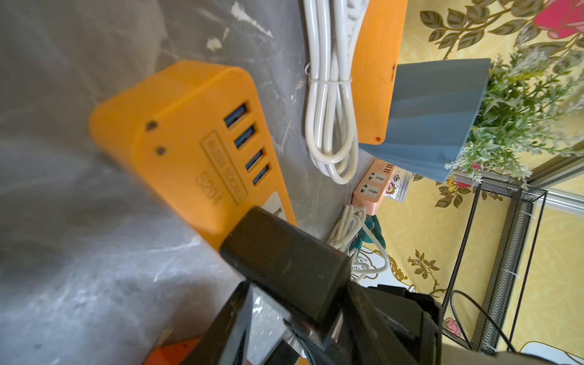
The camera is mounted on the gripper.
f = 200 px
Q: For the fingertips to meet the black plug at <284, 262>, what sideways, vertical and forward/back shift is required? Answer in mm.
A: 4 mm to the left, then 22 mm up, then 3 mm back
Q: my fingertips and the orange power strip at <176, 142>, less than 33 mm apart? Answer yes or no.
A: no
